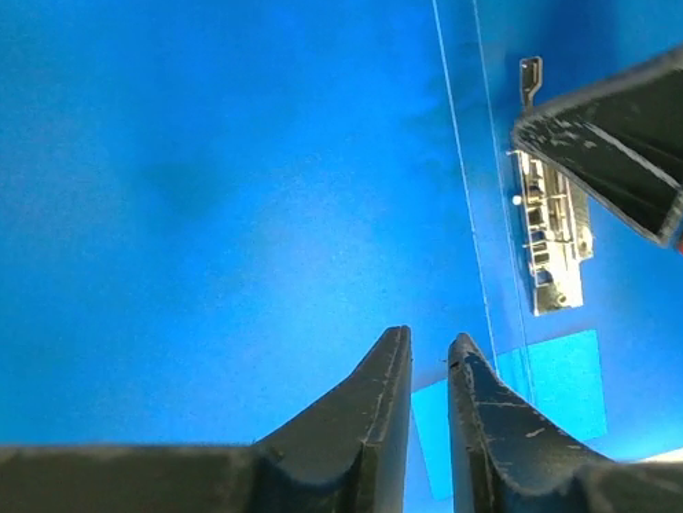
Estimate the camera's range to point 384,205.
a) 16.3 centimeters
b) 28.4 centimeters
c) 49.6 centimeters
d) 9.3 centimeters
b
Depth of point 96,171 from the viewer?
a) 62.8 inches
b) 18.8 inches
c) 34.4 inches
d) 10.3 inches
d
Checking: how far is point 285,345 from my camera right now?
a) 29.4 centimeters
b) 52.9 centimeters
a
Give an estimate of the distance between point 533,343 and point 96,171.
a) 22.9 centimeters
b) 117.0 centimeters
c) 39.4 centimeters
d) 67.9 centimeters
a
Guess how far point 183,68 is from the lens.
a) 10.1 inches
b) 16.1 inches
a
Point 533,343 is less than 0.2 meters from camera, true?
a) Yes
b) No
b
